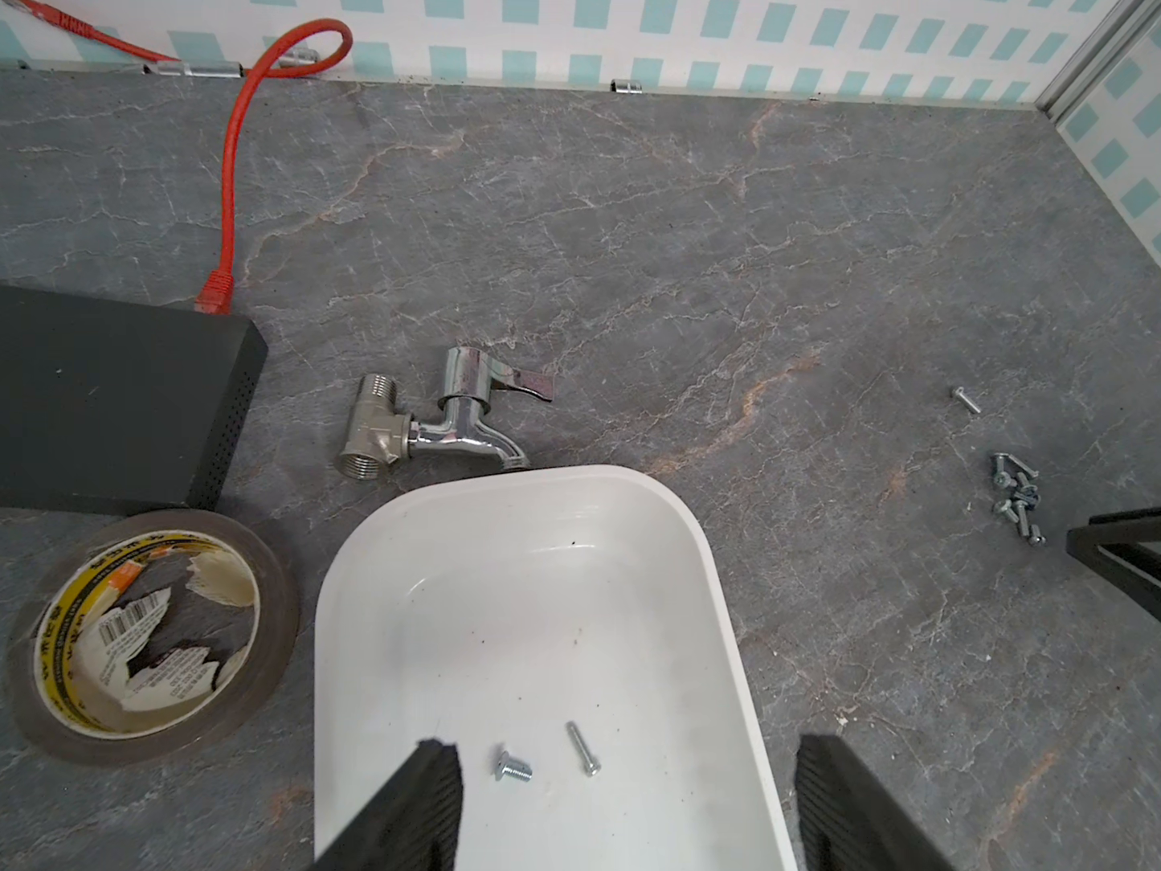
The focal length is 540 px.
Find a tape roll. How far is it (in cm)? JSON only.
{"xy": [118, 694], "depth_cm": 22.6}
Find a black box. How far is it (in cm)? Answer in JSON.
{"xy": [38, 399], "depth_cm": 24.8}
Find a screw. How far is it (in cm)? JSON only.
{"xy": [590, 761], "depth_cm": 25.3}
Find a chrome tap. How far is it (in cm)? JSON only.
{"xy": [386, 436], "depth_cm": 28.0}
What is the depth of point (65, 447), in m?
0.24
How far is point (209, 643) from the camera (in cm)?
24.6
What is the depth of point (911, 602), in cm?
33.1
